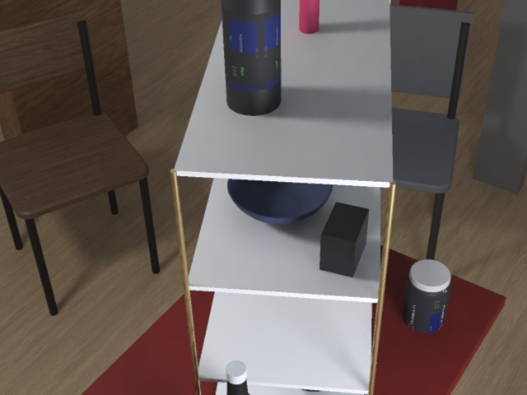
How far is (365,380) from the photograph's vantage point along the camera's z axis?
1262mm

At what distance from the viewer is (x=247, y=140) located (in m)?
1.06

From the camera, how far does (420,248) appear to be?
2978 mm

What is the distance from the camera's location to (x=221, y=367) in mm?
1287

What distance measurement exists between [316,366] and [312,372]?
0.52 inches

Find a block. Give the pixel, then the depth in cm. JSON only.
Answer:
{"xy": [343, 239], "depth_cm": 111.0}

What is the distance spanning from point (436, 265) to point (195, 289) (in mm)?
605

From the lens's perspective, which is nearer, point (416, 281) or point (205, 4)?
point (416, 281)

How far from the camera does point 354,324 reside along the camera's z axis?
4.432 ft

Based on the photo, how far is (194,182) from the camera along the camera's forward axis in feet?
10.83

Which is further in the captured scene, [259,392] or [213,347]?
[259,392]

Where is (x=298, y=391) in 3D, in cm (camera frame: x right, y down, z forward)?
(6.4, 35.7, 149.8)

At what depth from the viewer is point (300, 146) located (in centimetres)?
104.9

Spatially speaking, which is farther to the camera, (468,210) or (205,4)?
(205,4)

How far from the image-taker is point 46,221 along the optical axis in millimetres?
3128

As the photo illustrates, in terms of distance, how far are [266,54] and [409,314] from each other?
74.0cm

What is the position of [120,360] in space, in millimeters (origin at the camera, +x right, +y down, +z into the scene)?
(-275, 315, 1569)

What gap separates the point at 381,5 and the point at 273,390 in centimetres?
71.4
